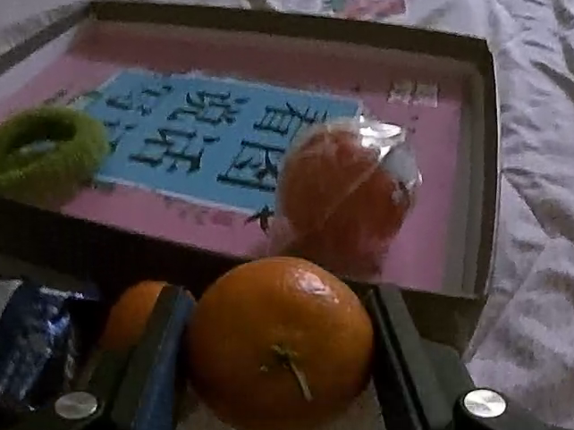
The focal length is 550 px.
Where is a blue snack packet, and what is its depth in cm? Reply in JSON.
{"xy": [2, 348], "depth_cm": 15.1}
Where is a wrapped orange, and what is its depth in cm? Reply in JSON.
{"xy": [341, 200], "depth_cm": 18.0}
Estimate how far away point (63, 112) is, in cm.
27.4
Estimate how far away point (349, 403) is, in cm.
9.8
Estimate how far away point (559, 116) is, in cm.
30.8
